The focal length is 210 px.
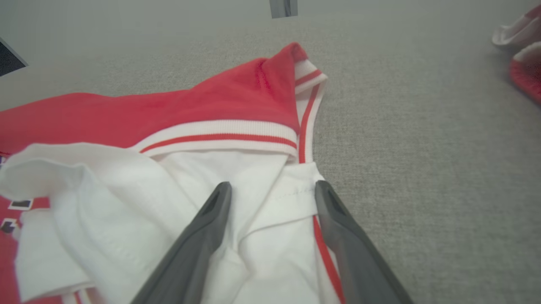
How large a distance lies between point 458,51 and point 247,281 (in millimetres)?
218

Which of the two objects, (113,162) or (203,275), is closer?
(203,275)

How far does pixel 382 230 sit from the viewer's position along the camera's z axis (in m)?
0.09

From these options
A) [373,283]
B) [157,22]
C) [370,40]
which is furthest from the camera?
[157,22]

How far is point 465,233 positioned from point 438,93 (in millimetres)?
92

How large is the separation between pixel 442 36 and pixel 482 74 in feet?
0.21

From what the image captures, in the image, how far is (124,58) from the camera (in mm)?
264

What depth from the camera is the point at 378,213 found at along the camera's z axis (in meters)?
0.09

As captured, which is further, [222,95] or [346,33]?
[346,33]

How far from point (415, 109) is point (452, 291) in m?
0.10

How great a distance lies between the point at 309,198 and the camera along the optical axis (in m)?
0.10

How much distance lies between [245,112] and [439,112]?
0.370 feet

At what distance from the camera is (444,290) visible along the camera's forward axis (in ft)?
0.24

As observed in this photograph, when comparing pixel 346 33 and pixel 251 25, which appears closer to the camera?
pixel 346 33

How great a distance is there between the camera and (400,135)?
114 mm

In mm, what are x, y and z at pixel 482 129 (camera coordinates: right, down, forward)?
(115, -20, 108)

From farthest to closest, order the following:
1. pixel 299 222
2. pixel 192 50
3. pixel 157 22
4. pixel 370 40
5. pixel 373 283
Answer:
pixel 157 22
pixel 192 50
pixel 370 40
pixel 299 222
pixel 373 283

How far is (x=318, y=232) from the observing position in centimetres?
8.8

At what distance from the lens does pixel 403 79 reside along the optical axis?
143 millimetres

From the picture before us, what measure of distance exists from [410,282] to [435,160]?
0.06 m

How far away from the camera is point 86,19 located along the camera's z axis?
60.1 cm

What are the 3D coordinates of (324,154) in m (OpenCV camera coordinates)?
(0.030, -0.007, 0.115)

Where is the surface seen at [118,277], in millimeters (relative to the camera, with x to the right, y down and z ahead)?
(-56, 41, 75)
